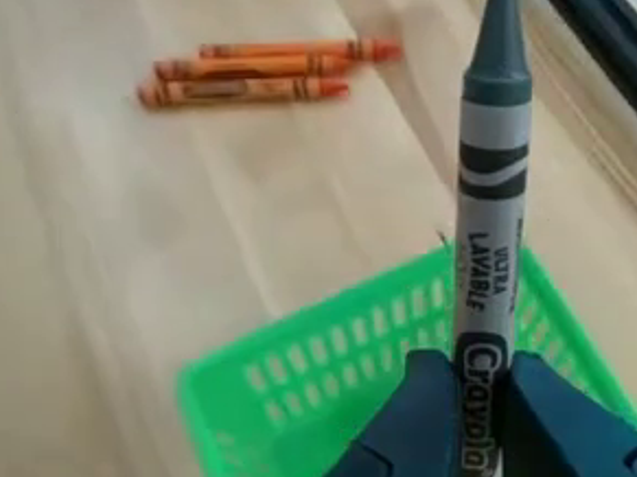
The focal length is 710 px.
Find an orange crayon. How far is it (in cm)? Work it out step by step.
Location: (163, 95)
Edge pixels: (138, 94), (346, 91)
Size in the image = sqrt((346 - 138)**2 + (94 - 91)**2) = 208 px
Real size ~ 9.2 cm
Distance = focal length * real size / size in the image = 710 * 9.2 / 208 = 31.4 cm
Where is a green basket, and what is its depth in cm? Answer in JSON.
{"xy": [285, 392], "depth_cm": 22.8}
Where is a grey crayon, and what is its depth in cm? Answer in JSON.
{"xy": [493, 117], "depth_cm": 8.3}
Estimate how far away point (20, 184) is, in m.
0.294
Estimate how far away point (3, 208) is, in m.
0.289
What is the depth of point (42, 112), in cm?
31.2
